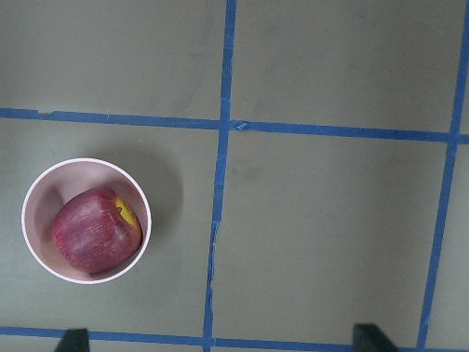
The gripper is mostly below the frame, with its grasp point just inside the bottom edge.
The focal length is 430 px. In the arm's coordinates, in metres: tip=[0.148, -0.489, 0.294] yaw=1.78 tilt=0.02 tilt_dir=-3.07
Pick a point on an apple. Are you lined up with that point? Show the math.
Apple: at (96, 228)
Where the gripper would land: (199, 214)
Offset right in the image ≈ -0.094 m
Offset up in the image ≈ 0.001 m
Image right, in the arm's axes = (cos(yaw), sin(yaw)) = (cos(1.78), sin(1.78)) = (-0.208, 0.978)
Image up, in the arm's axes = (-sin(yaw), cos(yaw)) = (-0.978, -0.208)
Move = offset right × image right + offset up × image up = -0.094 × (-0.208, 0.978) + 0.001 × (-0.978, -0.208) = (0.019, -0.092) m
Target = tip + move = (0.148, -0.489) + (0.019, -0.092) = (0.167, -0.581) m
Distance to move = √(0.019² + (-0.092)²) = 0.094 m
Lined up (within 0.02 m)? 0.094 ≥ 0.02, so no
